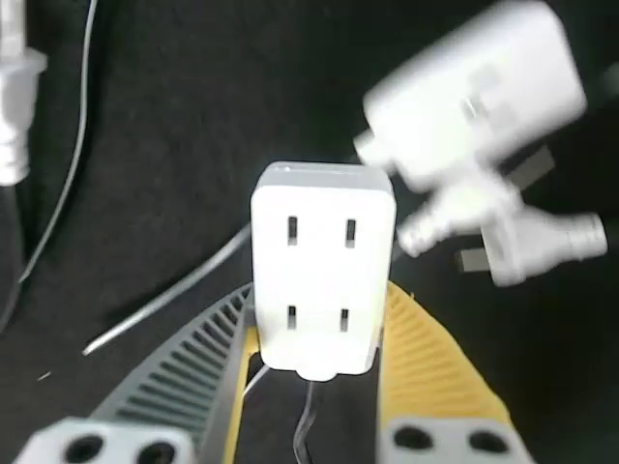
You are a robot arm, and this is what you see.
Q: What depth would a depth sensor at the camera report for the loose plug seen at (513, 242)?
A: around 145 millimetres
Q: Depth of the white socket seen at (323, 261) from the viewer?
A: around 104 millimetres
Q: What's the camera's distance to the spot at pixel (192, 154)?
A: around 136 millimetres
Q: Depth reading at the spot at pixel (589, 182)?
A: around 145 millimetres
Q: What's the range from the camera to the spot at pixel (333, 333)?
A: around 113 millimetres
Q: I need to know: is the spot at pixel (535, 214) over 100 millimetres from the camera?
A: yes
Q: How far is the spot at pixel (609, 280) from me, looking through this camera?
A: around 168 millimetres
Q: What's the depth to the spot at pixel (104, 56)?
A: around 120 millimetres
